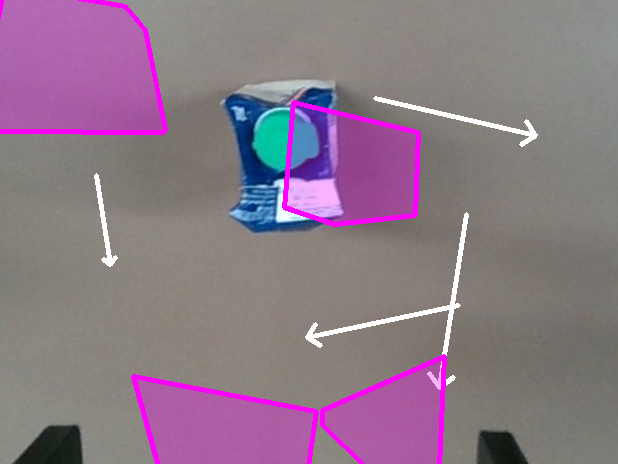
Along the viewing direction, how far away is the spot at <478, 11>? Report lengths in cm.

52.6 cm

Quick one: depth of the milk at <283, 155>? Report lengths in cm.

36.0 cm

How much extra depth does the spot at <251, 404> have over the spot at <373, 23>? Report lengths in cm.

8.5 cm

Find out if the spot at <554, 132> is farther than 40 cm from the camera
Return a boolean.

True

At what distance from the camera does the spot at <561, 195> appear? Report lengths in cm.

56.1 cm

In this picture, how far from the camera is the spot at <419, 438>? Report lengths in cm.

62.0 cm

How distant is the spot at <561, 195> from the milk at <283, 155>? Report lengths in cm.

30.3 cm

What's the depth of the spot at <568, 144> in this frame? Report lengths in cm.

55.0 cm

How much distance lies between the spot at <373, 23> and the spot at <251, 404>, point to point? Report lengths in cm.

34.9 cm

